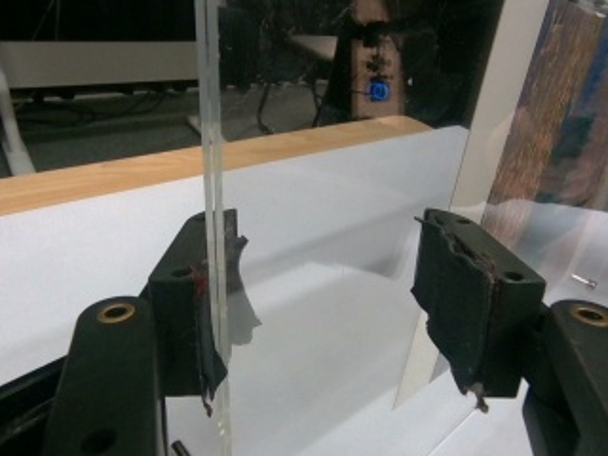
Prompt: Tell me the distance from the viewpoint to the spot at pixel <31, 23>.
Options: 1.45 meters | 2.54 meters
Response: 1.45 meters

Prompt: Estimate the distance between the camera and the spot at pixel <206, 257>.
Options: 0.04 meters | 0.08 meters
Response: 0.08 meters

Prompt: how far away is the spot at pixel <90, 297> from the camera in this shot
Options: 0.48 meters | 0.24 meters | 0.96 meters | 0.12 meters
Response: 0.24 meters

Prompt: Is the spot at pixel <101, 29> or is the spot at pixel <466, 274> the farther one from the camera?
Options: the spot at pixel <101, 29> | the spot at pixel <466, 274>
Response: the spot at pixel <101, 29>

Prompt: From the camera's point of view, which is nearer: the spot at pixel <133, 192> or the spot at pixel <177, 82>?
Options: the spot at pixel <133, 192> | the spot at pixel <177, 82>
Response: the spot at pixel <133, 192>

